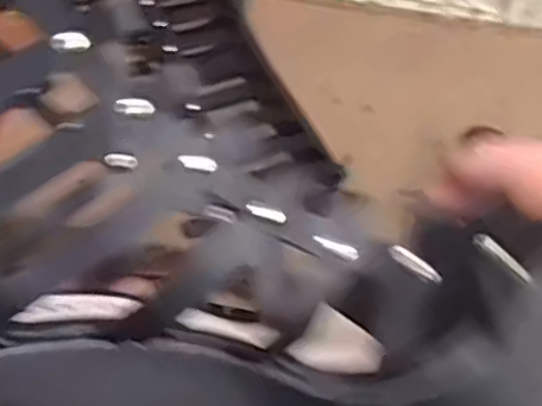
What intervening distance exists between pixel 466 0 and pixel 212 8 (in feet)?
0.836

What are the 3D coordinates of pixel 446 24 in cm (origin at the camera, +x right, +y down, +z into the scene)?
(15.4, -16.3, 69.2)

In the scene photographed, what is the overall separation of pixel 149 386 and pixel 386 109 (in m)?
0.435

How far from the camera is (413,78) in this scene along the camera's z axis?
2.138 feet

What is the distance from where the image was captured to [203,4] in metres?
0.597

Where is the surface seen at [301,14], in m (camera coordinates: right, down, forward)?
(0.023, -0.173, 0.672)

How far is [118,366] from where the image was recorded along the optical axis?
0.240 m

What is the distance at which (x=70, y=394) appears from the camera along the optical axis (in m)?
0.238

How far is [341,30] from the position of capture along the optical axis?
0.667 meters

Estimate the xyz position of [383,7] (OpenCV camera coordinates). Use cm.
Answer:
(9.9, -18.2, 69.6)

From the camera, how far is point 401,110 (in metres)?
0.635

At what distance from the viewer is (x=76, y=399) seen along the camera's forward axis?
0.239 m

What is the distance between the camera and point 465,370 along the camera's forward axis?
0.832 feet

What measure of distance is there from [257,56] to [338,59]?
87mm

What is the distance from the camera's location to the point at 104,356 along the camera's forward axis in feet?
0.777
